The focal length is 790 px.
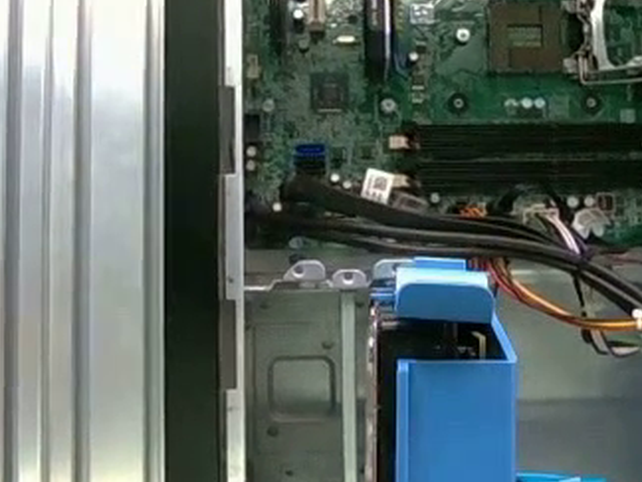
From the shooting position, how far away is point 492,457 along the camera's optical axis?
12.6 cm

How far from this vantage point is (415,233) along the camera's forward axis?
0.36 meters

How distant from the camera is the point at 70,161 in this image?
456 mm

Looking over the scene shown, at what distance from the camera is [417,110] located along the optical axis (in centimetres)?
43.2

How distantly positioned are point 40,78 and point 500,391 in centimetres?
40.0

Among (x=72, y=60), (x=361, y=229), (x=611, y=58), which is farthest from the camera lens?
(x=72, y=60)

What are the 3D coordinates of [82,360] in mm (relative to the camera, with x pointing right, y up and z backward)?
(-133, -66, -450)

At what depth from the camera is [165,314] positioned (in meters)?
0.28

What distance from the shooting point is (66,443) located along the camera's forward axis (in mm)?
446

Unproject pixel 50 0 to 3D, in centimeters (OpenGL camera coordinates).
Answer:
(-15.5, 13.8, -46.3)

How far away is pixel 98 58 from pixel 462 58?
20.8cm

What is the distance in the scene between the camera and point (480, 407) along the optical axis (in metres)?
0.13

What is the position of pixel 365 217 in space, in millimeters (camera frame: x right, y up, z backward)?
(21, 11, -362)

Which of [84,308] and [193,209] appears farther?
[84,308]

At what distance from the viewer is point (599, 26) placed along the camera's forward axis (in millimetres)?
423

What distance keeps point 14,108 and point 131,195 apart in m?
0.09

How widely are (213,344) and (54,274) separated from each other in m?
0.21

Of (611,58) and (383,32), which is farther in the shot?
(611,58)

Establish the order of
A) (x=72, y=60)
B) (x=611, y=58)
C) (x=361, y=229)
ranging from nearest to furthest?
(x=361, y=229) < (x=611, y=58) < (x=72, y=60)

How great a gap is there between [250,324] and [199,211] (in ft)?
0.58

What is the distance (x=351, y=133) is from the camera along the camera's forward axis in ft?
1.42

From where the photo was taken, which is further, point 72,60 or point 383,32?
point 72,60

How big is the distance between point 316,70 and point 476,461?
33.7cm
